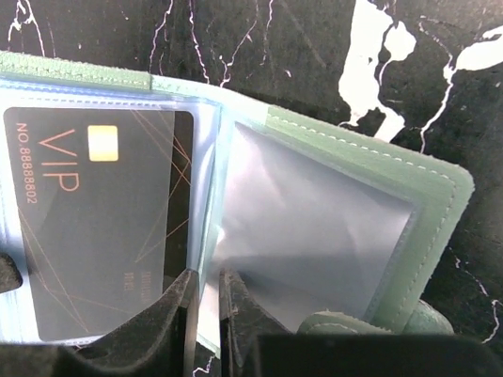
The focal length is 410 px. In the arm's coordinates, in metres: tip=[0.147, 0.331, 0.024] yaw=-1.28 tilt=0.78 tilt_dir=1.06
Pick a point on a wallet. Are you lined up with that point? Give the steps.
Wallet: pixel (314, 207)
Spot straight below the gripper: (208, 277)
Gap right in the image ≈ 0.039 m
Gap up in the image ≈ 0.032 m
Image right, in the arm's axes = (cos(yaw), sin(yaw)) = (cos(-1.28), sin(-1.28)) = (0.287, -0.958)
Image up, in the arm's axes = (-sin(yaw), cos(yaw)) = (0.958, 0.287)
Move = gap right * image right + gap up * image up = 0.039 * (0.287, -0.958) + 0.032 * (0.958, 0.287) = (0.042, -0.028) m
Target = tip + move = (0.147, 0.331) + (0.042, -0.028) = (0.189, 0.303) m
Distance to move = sqrt(0.042^2 + (-0.028)^2) = 0.050 m
Lined up (within 0.02 m)? 0.050 >= 0.02, so no
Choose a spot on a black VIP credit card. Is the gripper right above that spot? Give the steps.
Black VIP credit card: pixel (102, 160)
Spot straight below the gripper: (208, 277)
Gap right in the image ≈ -0.019 m
Gap up in the image ≈ 0.045 m
Image right, in the arm's axes = (cos(yaw), sin(yaw)) = (cos(-1.28), sin(-1.28)) = (0.287, -0.958)
Image up, in the arm's axes = (-sin(yaw), cos(yaw)) = (0.958, 0.287)
Move = gap right * image right + gap up * image up = -0.019 * (0.287, -0.958) + 0.045 * (0.958, 0.287) = (0.038, 0.031) m
Target = tip + move = (0.147, 0.331) + (0.038, 0.031) = (0.185, 0.362) m
Distance to move = sqrt(0.038^2 + 0.031^2) = 0.049 m
Lined up (within 0.02 m)? 0.049 >= 0.02, so no
